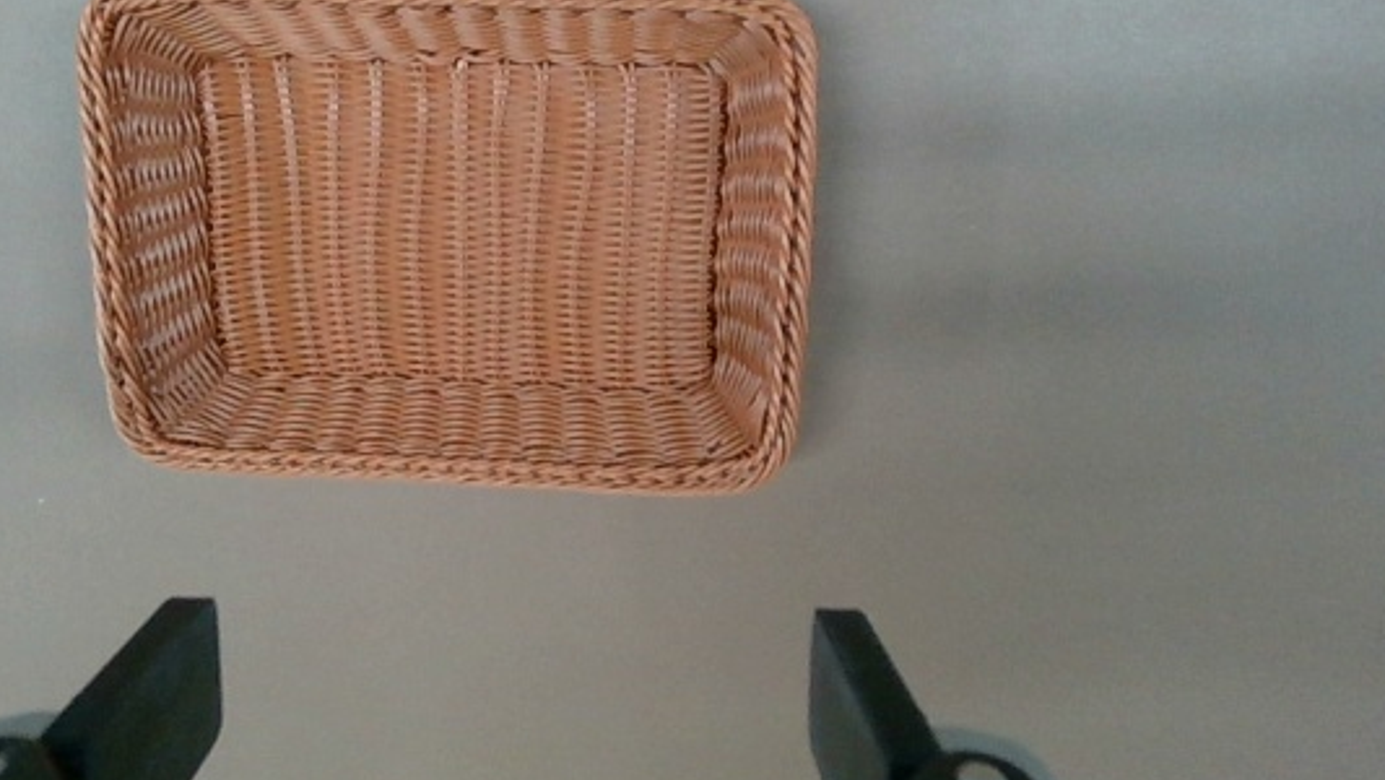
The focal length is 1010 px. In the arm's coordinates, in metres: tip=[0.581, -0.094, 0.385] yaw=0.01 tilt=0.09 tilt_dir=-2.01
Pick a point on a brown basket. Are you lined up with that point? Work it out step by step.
Brown basket: at (471, 230)
Going straight down, the gripper lands at: (589, 275)
Gap right in the image ≈ -0.062 m
Gap up in the image ≈ 0.025 m
Image right, in the arm's axes = (cos(yaw), sin(yaw)) = (cos(0.01), sin(0.01)) = (1.000, 0.010)
Image up, in the arm's axes = (-sin(yaw), cos(yaw)) = (-0.010, 1.000)
Move = gap right * image right + gap up * image up = -0.062 * (1.000, 0.010) + 0.025 * (-0.010, 1.000) = (-0.062, 0.024) m
Target = tip + move = (0.581, -0.094) + (-0.062, 0.024) = (0.519, -0.070) m
Length of the move = sqrt((-0.062)^2 + 0.024^2) = 0.066 m
Lined up (within 0.02 m)? 0.066 >= 0.02, so no
